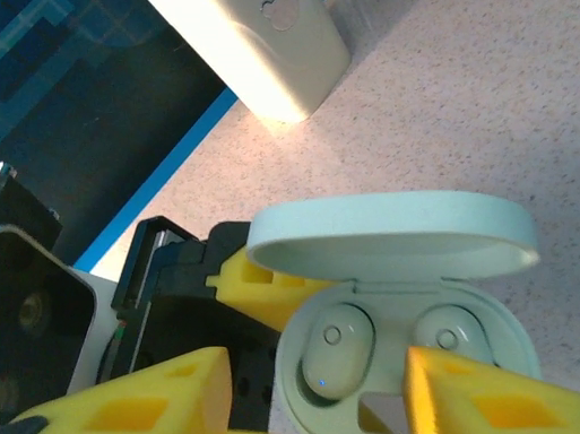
To pass between the lid at pixel (392, 232) and the knife block at pixel (247, 26) without going around either, which side of the knife block at pixel (247, 26) should the fingers skim past, left or right? right
If image x increased to the left instead, would the x of the lid at pixel (392, 232) minus the x of the knife block at pixel (247, 26) be negative or positive? negative
If a cord tied at the lens exactly reached the knife block at pixel (247, 26), would it be too short for the lid at pixel (392, 232)? no
Using a depth slice that isolates whichever of the lid at pixel (392, 232) and the knife block at pixel (247, 26) is nearer, would the slice exclude the knife block at pixel (247, 26)? yes
If this photo were cut into a left photo and a right photo, which one, left or right, would the case at pixel (399, 381) mostly be missing from? left
